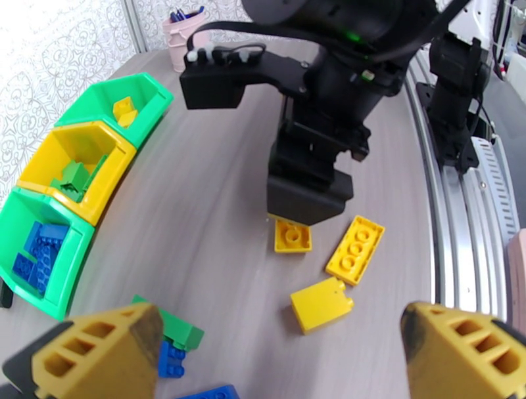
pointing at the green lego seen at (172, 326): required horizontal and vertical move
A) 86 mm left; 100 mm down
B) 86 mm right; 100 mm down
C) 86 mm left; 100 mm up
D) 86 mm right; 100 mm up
A
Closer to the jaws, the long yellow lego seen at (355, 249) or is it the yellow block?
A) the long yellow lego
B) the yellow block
B
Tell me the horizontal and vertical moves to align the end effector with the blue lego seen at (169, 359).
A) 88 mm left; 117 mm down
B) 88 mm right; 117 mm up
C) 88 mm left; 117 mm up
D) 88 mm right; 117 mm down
A
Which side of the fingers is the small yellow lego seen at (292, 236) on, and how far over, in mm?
14 mm right.
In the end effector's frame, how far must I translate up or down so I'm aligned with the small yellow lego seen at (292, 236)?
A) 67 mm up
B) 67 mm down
B
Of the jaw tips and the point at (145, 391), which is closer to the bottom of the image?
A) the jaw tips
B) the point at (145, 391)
B
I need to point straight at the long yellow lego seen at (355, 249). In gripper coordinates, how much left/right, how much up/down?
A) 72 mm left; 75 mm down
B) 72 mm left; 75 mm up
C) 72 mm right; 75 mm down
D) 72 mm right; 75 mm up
C
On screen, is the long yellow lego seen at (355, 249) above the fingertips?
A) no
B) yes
B
